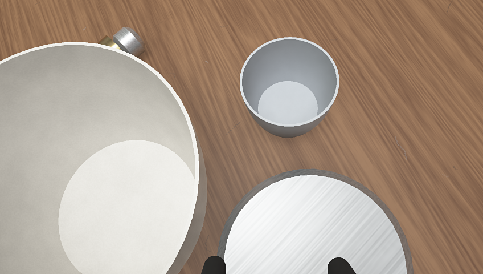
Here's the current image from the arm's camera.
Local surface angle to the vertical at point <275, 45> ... 2°
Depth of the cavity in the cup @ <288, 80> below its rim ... 3.5 centimeters
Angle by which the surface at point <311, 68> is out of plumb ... 10°
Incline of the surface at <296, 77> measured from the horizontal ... 74°
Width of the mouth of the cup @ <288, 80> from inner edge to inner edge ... 4.6 centimeters
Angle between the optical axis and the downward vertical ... 19°
